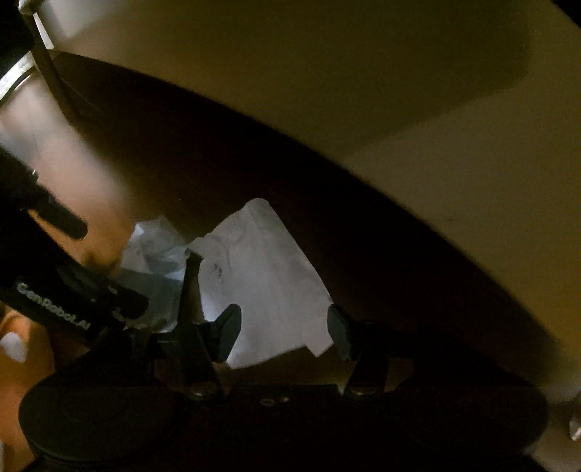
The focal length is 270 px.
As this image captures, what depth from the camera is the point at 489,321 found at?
212 mm

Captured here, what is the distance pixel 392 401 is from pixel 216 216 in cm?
23.7

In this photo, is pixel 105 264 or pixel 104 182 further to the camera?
pixel 104 182

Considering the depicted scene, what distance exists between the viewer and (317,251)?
0.797 ft

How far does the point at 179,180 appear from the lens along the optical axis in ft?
0.914

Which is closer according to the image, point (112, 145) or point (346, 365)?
point (346, 365)

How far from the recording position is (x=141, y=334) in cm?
8.1

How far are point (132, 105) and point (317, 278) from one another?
0.401 metres

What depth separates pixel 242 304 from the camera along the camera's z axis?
0.706 ft

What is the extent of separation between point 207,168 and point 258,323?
17.7cm

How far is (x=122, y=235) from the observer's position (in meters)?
0.255

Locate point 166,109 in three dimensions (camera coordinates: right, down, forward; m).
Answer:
(-0.177, -0.202, 0.331)

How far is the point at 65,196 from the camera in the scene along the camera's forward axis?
0.927ft

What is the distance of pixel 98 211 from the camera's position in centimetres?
26.9

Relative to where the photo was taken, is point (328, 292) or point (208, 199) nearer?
point (328, 292)

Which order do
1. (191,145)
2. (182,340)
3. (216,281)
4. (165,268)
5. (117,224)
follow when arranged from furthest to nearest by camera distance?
1. (191,145)
2. (117,224)
3. (216,281)
4. (165,268)
5. (182,340)

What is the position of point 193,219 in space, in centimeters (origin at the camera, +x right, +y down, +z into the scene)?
(-9.3, -2.8, 25.8)

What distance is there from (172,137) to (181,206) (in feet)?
0.366

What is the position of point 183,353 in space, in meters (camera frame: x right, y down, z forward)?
(-0.031, 0.032, 0.073)

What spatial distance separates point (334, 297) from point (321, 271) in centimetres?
2.6

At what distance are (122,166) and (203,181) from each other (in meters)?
0.130

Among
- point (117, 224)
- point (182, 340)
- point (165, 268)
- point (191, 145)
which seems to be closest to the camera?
point (182, 340)

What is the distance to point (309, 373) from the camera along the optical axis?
202mm
